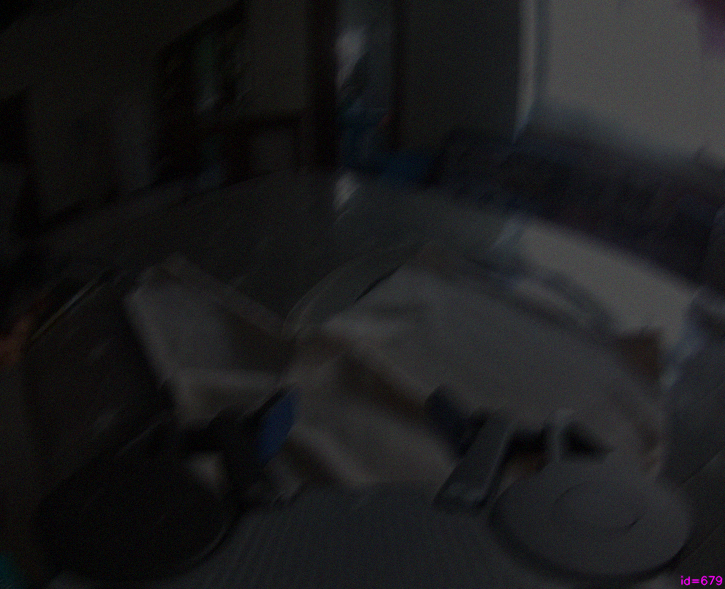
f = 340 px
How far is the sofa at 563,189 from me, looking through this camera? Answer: Somewhere near 1448 mm.
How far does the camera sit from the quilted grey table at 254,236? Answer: It's 428 mm away.
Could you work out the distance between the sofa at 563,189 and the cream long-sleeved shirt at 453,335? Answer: Approximately 1673 mm.
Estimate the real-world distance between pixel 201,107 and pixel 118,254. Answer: 4507 mm
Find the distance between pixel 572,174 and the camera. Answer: 1402 mm from the camera.
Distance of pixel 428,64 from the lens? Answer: The depth is 1667 mm.
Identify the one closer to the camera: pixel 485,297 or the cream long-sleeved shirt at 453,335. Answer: Closer: the cream long-sleeved shirt at 453,335
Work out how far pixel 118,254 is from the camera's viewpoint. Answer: The camera is 406 mm from pixel 118,254.
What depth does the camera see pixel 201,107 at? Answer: I'd say 3541 mm.
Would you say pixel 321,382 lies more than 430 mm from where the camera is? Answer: No.
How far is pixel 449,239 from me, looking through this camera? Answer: Close to 425 mm.
